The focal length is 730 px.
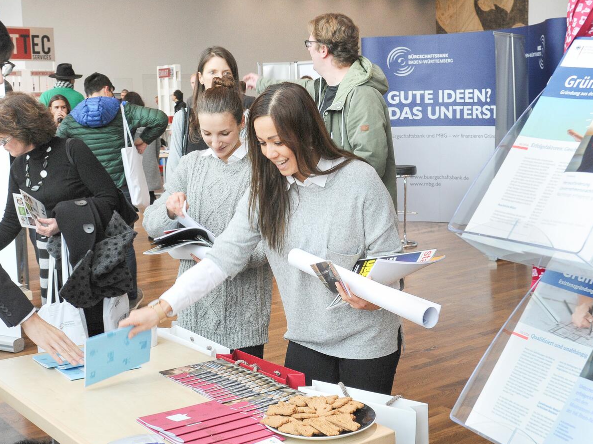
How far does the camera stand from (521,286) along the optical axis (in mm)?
6159

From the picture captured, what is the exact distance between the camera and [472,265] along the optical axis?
22.8 ft

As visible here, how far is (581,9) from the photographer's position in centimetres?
207

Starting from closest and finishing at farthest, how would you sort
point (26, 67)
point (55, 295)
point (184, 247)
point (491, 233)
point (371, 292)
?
1. point (491, 233)
2. point (371, 292)
3. point (184, 247)
4. point (55, 295)
5. point (26, 67)

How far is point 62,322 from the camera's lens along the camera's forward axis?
8.53 ft

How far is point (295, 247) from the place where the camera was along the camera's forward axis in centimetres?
210

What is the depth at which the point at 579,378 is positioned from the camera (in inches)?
53.2

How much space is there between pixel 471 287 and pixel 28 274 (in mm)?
3761

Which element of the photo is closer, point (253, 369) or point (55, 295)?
point (253, 369)

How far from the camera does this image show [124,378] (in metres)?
2.01

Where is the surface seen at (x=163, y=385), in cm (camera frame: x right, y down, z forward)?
(-36, 44, 196)

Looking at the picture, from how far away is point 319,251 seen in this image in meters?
2.06

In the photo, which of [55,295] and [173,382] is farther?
[55,295]

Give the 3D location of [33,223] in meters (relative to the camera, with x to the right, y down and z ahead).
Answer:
(-1.06, 0.01, 2.91)

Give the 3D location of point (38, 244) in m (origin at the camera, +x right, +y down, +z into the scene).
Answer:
(-1.35, 0.12, 3.77)

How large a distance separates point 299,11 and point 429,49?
29.9 feet

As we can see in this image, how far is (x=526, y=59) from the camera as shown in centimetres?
696

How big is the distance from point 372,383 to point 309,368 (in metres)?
0.19

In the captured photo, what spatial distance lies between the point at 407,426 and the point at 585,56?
2.95 feet

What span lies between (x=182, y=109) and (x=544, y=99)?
7.21 ft

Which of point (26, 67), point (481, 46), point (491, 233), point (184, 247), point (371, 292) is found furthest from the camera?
point (26, 67)

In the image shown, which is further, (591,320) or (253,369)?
(253,369)

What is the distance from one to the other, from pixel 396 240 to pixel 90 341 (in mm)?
869
